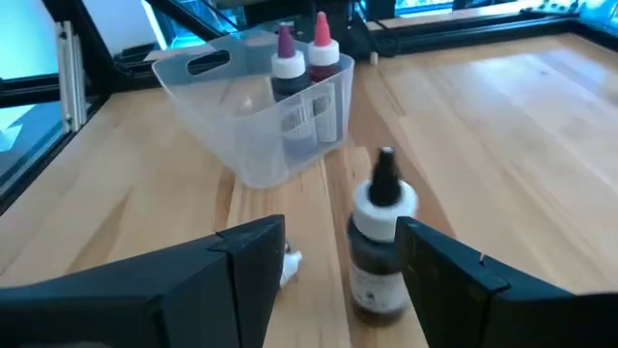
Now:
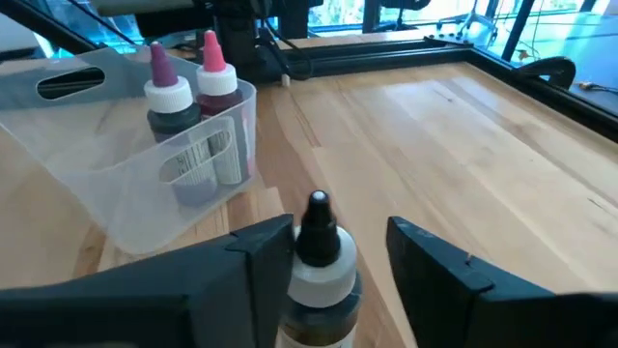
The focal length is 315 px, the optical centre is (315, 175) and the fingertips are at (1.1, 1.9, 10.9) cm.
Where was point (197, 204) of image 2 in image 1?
[300, 155]
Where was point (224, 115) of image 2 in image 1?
[328, 81]
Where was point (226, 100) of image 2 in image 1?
[329, 69]
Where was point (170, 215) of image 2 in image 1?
[281, 161]
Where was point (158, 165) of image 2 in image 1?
[279, 118]
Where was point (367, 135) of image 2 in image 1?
[451, 106]
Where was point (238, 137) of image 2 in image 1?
[337, 102]
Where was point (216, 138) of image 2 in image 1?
[320, 101]
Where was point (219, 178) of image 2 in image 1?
[318, 136]
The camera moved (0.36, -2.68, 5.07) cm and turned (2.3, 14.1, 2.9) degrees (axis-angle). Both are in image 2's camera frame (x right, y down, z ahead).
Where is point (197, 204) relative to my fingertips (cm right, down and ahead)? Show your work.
Same point in image 1: (300, 155)
Lens distortion: small
Corrected for the turn = (300, 155) rotated by (-2.3, -14.1, -2.9) degrees = (219, 170)
Parallax in y = 170 - 204 = -34 px
Pixels from centre = 170 - 175 = -5 px
Depth = (focal length * move down - pixels from centre * move ahead) / parallax = (315 * (-2.68) - (-5) * 5.07) / (-34) = (-844.2 - (-25.35)) / (-34) = -818.85 / (-34) = 24.1 cm
Right of the camera = (x - centre x) * depth / focal length = (197 - 315) * 24.1 / 315 = -9.0 cm
Down from the camera = (y - centre y) * depth / focal length = (204 - 175) * 24.1 / 315 = 2.2 cm
From the fingertips = (right, down, depth) - fingertips = (-9.0, 2.2, 24.1) - (1.1, 1.9, 10.9) = (-10.1, 0.3, 13.2) cm
Would closing now pinch that exact spot? no
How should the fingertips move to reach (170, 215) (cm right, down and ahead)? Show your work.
Same point in image 1: (281, 161)
Lens distortion: small
Corrected for the turn = (281, 161) rotated by (-2.3, -14.1, -2.9) degrees = (198, 177)
Parallax in y = 177 - 215 = -38 px
Pixels from centre = 177 - 175 = 2 px
Depth = (focal length * move down - pixels from centre * move ahead) / parallax = (315 * (-2.68) - 2 * 5.07) / (-38) = (-844.2 - 10.14) / (-38) = -854.34 / (-38) = 22.5 cm
Right of the camera = (x - centre x) * depth / focal length = (170 - 315) * 22.5 / 315 = -10.4 cm
Down from the camera = (y - centre y) * depth / focal length = (215 - 175) * 22.5 / 315 = 2.9 cm
From the fingertips = (right, down, depth) - fingertips = (-10.4, 2.9, 22.5) - (1.1, 1.9, 10.9) = (-11.5, 1.0, 11.6) cm
Would closing now pinch that exact spot? no
